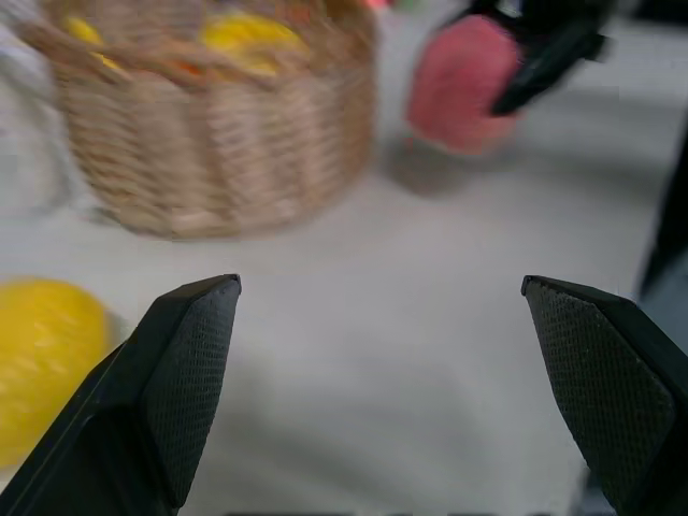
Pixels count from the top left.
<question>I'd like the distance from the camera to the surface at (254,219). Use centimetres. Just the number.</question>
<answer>24.2</answer>
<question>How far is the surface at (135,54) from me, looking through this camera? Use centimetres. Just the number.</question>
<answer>17.7</answer>
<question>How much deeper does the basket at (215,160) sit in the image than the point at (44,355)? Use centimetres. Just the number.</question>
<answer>7.2</answer>
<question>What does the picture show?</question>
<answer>A blurry view between two black gripper fingers shows a pale surface with a woven basket, a rounded yellow object, and a pinkish-red object held by something black.</answer>
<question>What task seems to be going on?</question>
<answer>Picking up and moving objects, perhaps to or from a container.</answer>
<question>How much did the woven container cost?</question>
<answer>I can't tell its price from the photo.</answer>
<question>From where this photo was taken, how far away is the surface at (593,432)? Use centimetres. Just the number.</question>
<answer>7.5</answer>
